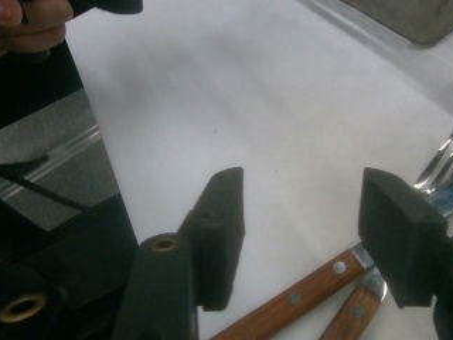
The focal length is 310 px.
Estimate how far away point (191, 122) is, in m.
0.241
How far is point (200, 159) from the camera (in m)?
0.221
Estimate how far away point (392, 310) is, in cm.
14.9
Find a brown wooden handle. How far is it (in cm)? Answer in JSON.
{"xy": [293, 302], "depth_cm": 14.9}
